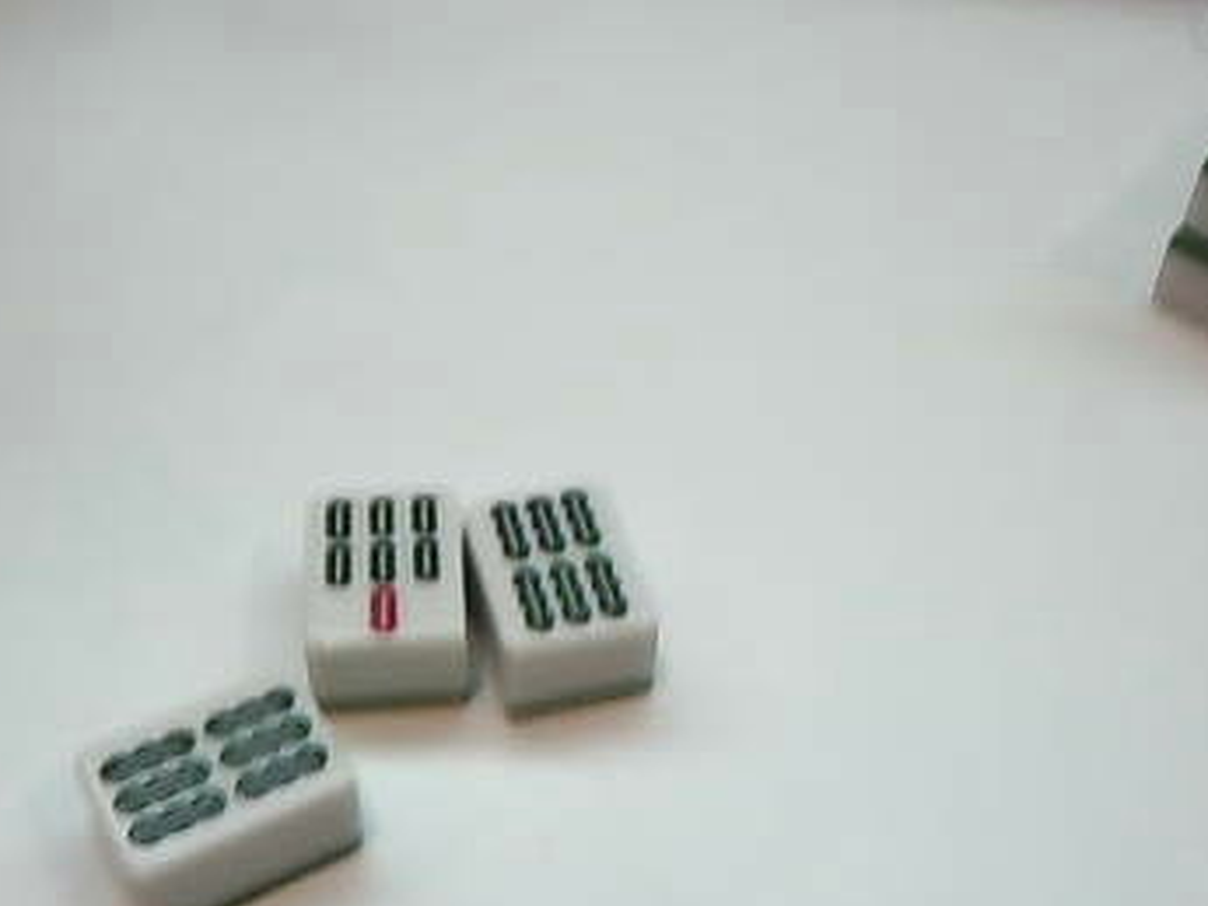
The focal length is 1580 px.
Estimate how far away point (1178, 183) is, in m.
0.480
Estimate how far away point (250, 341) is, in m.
0.424
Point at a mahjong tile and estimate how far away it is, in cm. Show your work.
Position in the image: (229, 792)
Endpoints: (106, 850), (336, 745)
Size in the image = sqrt((336 - 106)^2 + (850 - 745)^2) = 253 px
Real size: about 4.4 cm
Distance = focal length * real size / size in the image = 1580 * 4.4 / 253 = 27.5 cm
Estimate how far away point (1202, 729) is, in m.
0.334
